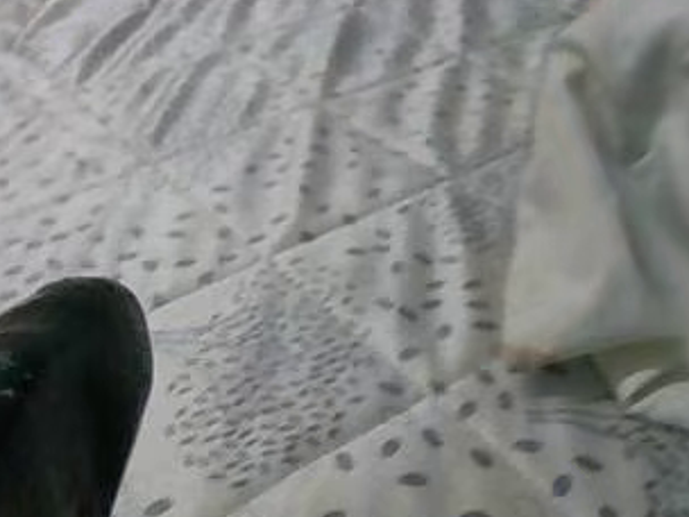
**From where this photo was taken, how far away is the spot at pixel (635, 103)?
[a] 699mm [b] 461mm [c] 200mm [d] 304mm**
d

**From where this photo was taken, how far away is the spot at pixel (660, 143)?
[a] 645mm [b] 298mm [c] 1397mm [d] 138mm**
b

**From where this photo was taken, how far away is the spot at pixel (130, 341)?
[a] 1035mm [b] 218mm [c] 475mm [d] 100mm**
d

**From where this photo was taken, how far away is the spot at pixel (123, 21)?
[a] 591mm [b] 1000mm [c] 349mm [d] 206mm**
a

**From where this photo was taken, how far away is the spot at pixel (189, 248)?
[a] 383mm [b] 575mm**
a

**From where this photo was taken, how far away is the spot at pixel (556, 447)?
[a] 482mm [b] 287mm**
b

